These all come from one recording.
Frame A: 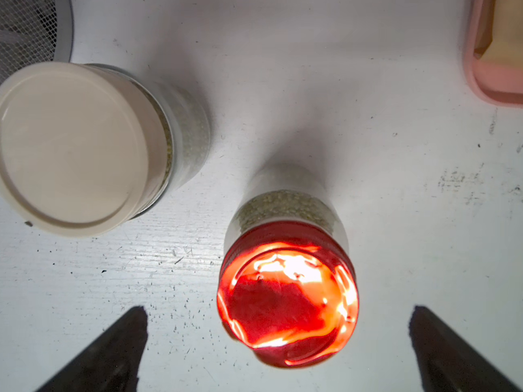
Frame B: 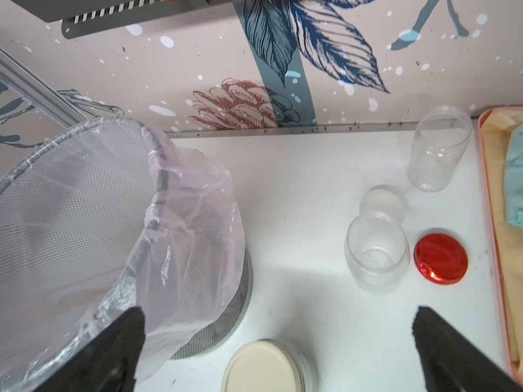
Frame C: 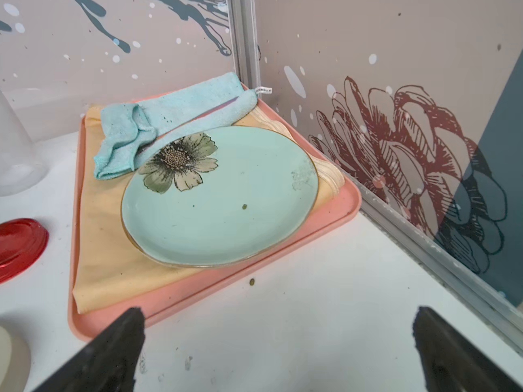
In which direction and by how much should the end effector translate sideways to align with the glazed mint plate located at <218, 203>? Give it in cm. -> 6 to the left
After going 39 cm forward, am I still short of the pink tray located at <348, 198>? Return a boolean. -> False
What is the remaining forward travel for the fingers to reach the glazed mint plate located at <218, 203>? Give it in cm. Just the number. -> 17
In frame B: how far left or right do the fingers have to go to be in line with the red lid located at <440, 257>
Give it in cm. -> 22 to the right
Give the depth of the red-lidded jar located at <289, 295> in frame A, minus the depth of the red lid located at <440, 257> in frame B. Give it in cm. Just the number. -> -26
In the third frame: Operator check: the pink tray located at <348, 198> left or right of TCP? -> right
